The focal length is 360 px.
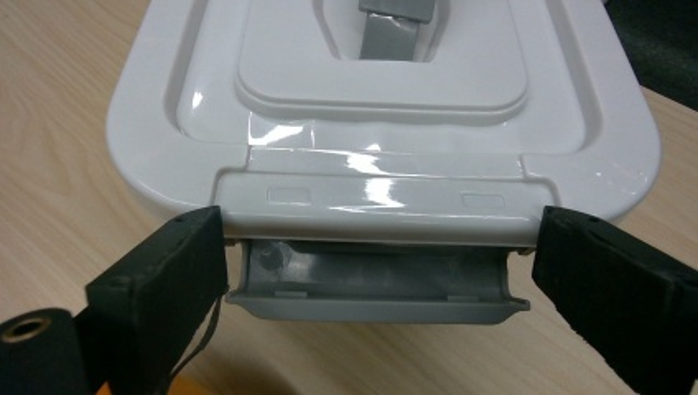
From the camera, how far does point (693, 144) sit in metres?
0.275

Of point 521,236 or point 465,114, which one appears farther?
point 465,114

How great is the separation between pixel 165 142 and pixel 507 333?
0.202 m

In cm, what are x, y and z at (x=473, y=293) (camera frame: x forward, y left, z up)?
(10.7, -3.7, -2.9)

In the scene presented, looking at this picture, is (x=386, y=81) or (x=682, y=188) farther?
(x=682, y=188)

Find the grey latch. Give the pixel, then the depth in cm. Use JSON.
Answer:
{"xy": [374, 288], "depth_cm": 10.7}

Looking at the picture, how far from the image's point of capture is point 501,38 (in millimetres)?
161

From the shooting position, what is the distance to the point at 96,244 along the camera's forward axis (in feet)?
0.745

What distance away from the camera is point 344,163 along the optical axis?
110mm

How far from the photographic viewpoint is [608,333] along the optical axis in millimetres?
74

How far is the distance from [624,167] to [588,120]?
0.097ft

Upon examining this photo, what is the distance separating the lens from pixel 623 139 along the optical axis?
0.121 m

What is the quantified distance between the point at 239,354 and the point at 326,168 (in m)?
0.144

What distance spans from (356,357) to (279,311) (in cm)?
11.8

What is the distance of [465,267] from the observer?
0.366 ft

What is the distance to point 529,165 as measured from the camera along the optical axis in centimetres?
11.4

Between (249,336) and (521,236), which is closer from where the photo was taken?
(521,236)

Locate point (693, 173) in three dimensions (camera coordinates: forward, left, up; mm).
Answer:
(262, -254, 17)
